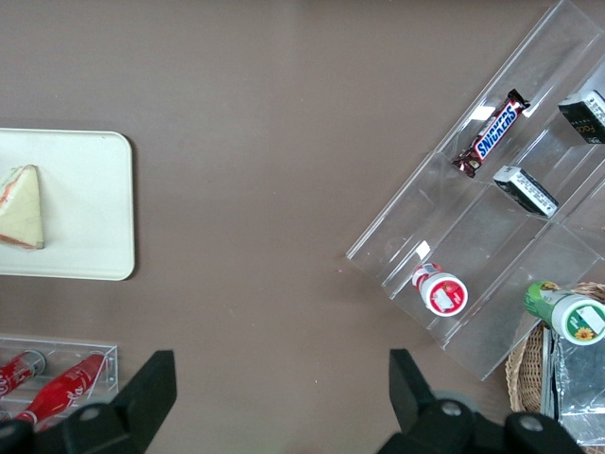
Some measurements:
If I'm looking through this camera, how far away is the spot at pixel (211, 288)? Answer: around 65.1 centimetres
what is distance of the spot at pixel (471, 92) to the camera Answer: around 57.9 centimetres
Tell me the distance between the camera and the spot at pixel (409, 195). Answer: around 60.1 centimetres
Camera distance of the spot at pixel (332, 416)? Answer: around 66.8 centimetres
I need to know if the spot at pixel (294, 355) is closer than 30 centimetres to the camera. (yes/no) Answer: no
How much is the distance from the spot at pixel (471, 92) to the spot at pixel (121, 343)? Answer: around 72.9 centimetres
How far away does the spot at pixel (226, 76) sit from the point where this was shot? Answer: around 59.8 centimetres
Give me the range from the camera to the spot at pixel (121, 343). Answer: around 68.1 centimetres
